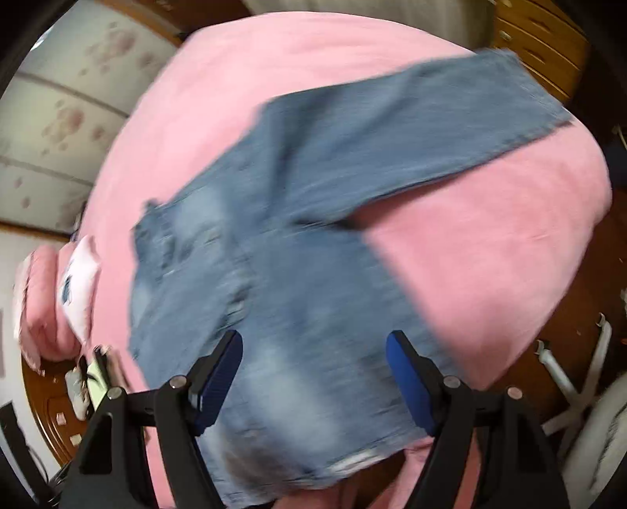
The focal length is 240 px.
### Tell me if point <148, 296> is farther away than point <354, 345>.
Yep

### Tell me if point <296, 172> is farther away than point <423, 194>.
Yep

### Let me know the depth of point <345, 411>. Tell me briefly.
I'd estimate 21.3 centimetres.

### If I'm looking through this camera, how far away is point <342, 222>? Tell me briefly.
Looks like 24.0 centimetres.

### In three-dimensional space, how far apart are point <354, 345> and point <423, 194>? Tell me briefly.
16.2 centimetres

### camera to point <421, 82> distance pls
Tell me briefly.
About 20.6 centimetres from the camera.

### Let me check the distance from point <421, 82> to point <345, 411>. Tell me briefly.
approx 38.5 centimetres

